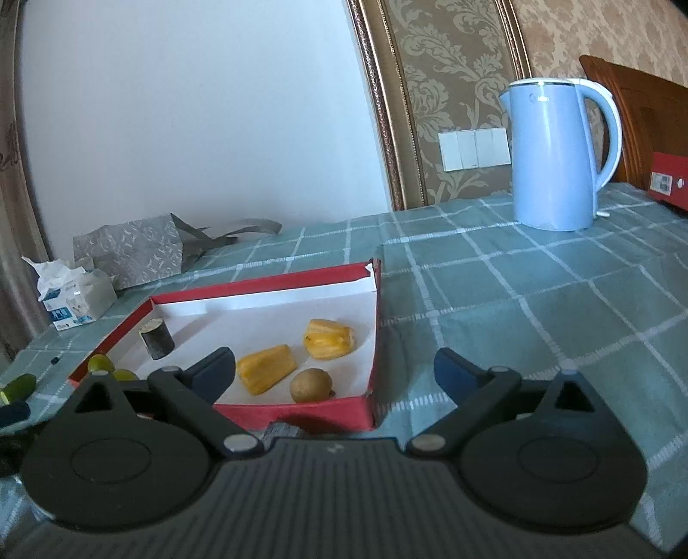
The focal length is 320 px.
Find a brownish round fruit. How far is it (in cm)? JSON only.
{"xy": [311, 385], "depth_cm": 20.9}
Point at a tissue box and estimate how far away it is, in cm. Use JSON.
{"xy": [82, 299], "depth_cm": 43.6}
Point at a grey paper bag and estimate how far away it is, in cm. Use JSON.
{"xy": [142, 251], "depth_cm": 54.7}
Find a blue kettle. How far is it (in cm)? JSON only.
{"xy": [557, 181], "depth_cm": 37.8}
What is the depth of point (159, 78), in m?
0.684
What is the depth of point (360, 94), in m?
0.705
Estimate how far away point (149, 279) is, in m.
0.552
